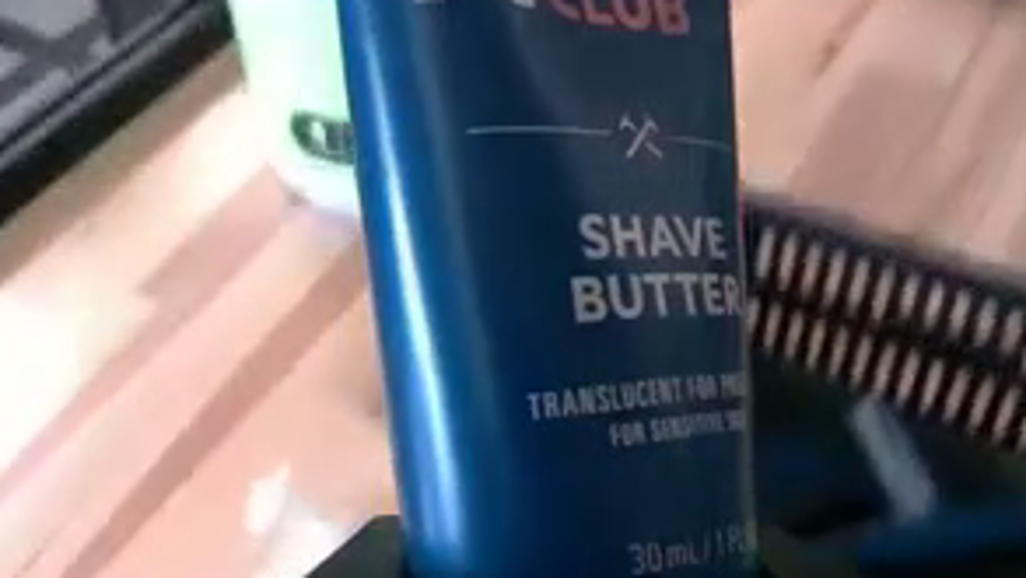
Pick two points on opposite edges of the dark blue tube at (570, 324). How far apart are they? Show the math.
True size ≈ 3.0 cm
Edges: (378, 334), (745, 316)
Apparent size = √((745 - 378)² + (334 - 316)²) = 367 px
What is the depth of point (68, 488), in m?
0.340
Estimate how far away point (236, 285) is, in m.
0.394
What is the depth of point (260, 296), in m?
0.389
